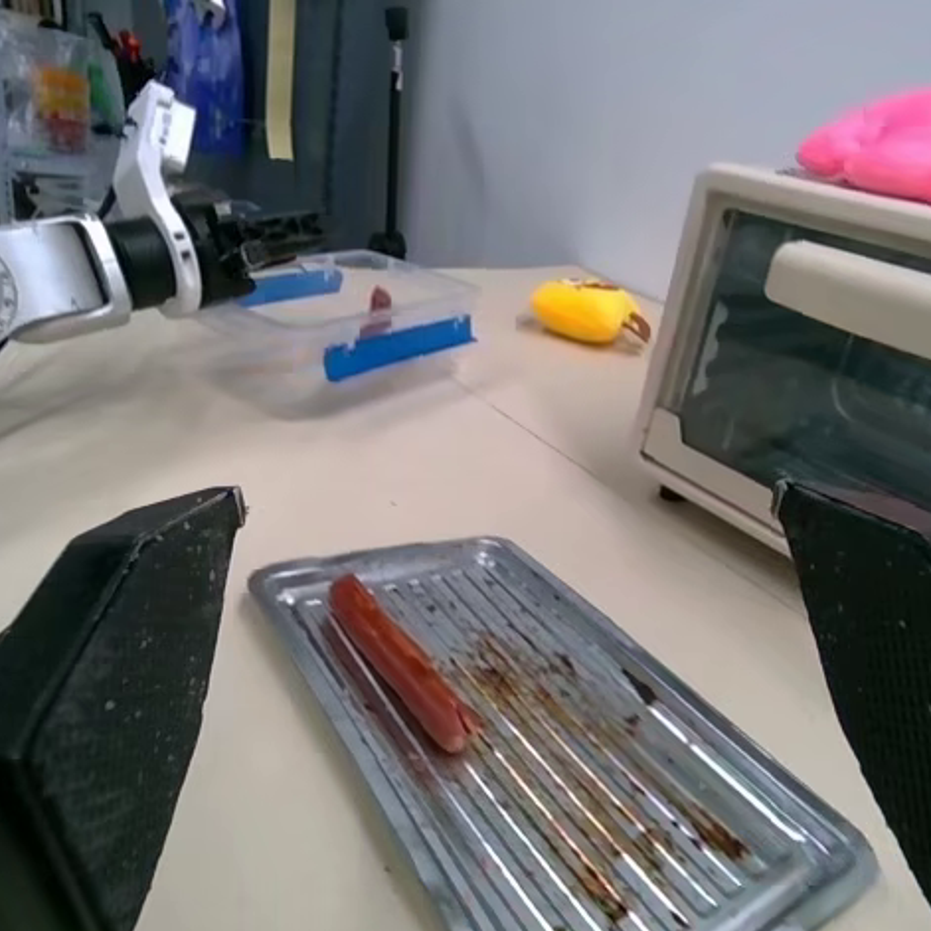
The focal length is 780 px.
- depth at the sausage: 11.8 inches
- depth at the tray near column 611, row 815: 10.2 inches
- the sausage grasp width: 0.7 inches
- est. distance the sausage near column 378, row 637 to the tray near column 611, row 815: 4.2 inches
